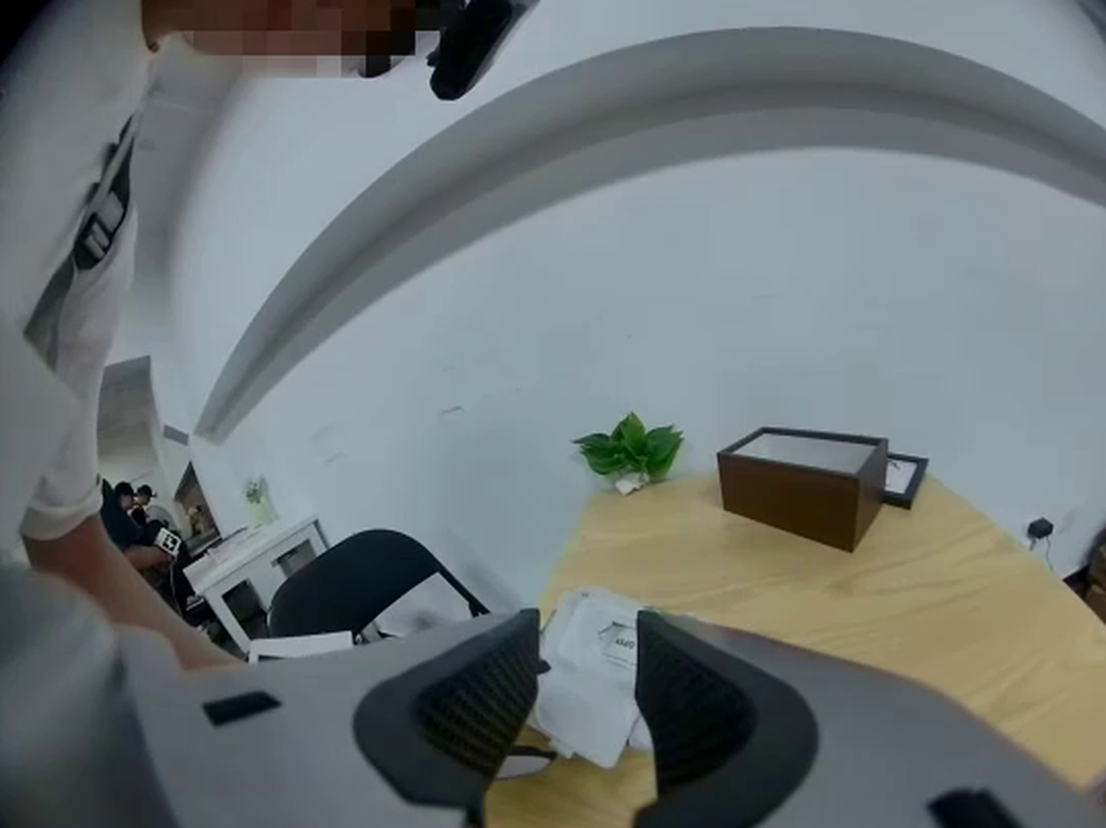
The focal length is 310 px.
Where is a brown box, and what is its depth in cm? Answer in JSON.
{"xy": [802, 485], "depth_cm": 33.1}
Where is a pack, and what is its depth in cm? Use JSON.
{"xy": [593, 656], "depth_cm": 23.9}
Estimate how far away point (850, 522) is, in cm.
28.5
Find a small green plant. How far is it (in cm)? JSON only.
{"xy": [632, 446], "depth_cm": 59.0}
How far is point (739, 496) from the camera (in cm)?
42.8
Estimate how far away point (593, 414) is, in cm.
64.5
